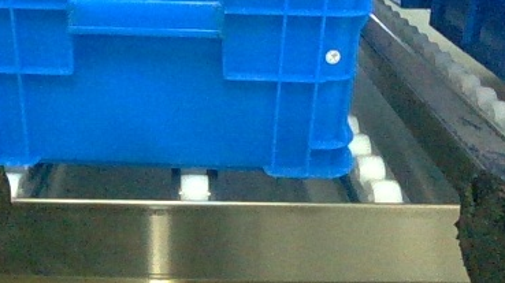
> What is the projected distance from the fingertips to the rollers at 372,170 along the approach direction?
251 mm
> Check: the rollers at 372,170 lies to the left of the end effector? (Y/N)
N
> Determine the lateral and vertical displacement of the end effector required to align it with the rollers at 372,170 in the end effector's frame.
right by 136 mm; down by 214 mm
